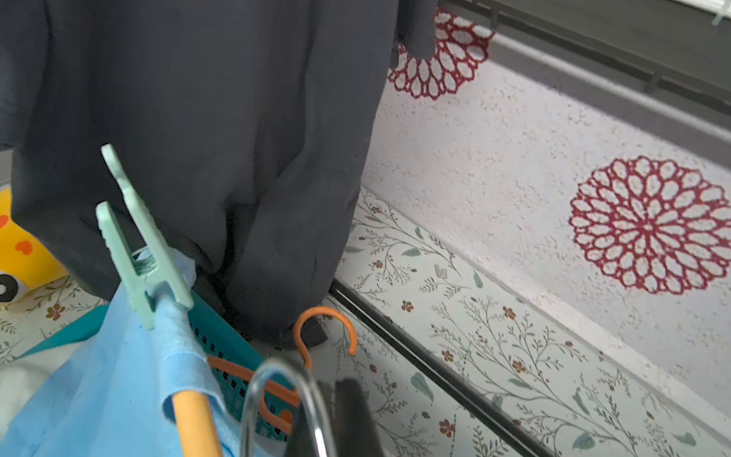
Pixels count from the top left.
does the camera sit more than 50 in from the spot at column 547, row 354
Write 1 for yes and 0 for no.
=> 0
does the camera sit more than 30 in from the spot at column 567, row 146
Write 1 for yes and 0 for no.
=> 0
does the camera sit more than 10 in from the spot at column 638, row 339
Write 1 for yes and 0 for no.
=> 1
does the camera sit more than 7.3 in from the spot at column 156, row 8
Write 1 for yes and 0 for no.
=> 1
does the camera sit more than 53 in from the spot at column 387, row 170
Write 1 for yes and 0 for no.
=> 0
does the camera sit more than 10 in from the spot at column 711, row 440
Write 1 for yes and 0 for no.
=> 1
